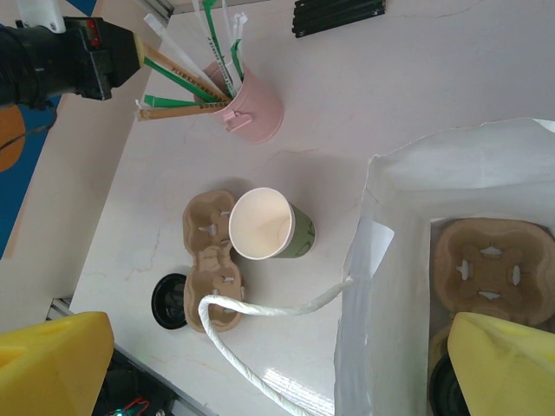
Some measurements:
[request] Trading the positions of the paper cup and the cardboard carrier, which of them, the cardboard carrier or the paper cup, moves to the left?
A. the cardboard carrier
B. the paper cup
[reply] A
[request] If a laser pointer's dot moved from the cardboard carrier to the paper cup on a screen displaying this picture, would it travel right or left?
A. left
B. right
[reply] A
